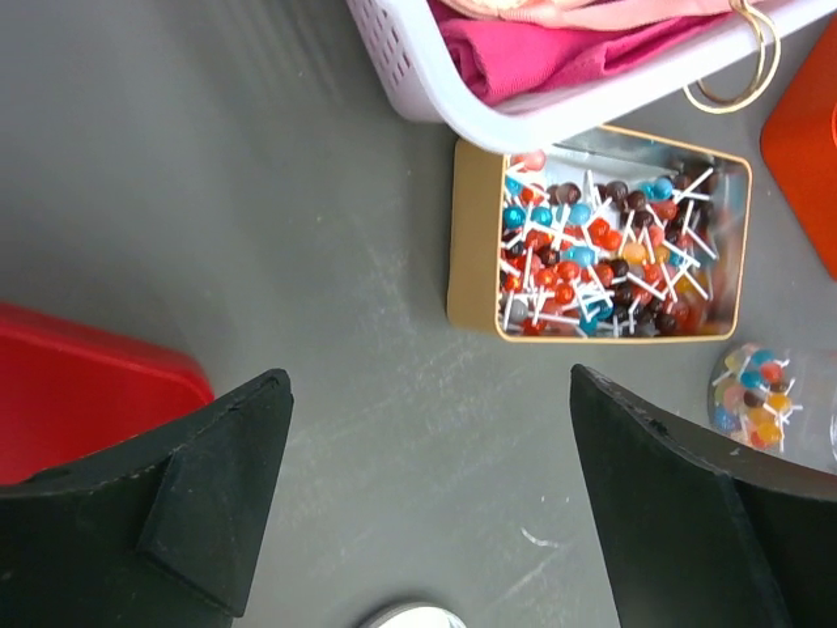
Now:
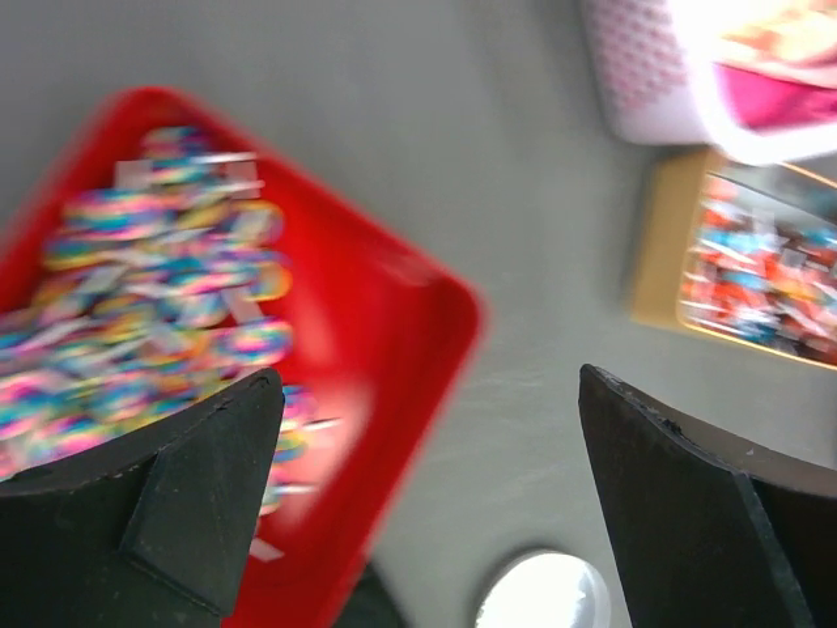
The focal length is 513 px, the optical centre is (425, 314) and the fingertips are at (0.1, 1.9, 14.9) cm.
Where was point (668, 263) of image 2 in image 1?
[477, 259]
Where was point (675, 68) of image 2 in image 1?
[409, 52]
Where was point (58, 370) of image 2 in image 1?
out of view
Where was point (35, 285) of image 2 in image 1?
out of view
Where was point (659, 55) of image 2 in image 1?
[395, 35]
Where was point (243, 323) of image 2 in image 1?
out of view
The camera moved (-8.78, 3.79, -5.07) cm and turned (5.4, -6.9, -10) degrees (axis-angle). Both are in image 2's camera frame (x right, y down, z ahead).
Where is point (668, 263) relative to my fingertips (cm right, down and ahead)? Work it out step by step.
Same point in image 1: (477, 259)
Lens distortion: small
Without the rotation = (477, 259) rotated by (-5.4, 6.9, 10) degrees = (545, 322)
Disparity in x = 545 - 668 = -123 px
Pixels from centre = 545 - 425 = 120 px
Depth = (focal length * move right - pixels from centre * move ahead) / disparity = (513 * (-8.78) - 120 * (-5.07)) / (-123) = (-4504.14 - (-608.4)) / (-123) = -3895.74 / (-123) = 31.7 cm
Right of the camera: about 15.2 cm
Down from the camera: about -3.2 cm
From the fingertips = (right, down, depth) - fingertips = (15.2, -3.2, 31.7) - (0.1, 1.9, 14.9) = (15.1, -5.1, 16.8) cm
Between the fingers? no
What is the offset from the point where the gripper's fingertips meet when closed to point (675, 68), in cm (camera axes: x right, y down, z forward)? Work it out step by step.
Same point in image 1: (409, 52)
Lens distortion: small
Without the rotation = (409, 52) rotated by (-5.4, 6.9, 10) degrees = (510, 115)
Disparity in x = 510 - 675 = -165 px
Pixels from centre = 510 - 425 = 85 px
Depth = (focal length * move right - pixels from centre * move ahead) / disparity = (513 * (-8.78) - 85 * (-5.07)) / (-165) = (-4504.14 - (-430.95)) / (-165) = -4073.19 / (-165) = 24.7 cm
Right of the camera: about 12.2 cm
Down from the camera: about -12.0 cm
From the fingertips = (right, down, depth) - fingertips = (12.2, -12.0, 24.7) - (0.1, 1.9, 14.9) = (12.1, -13.9, 9.8) cm
Between the fingers? no
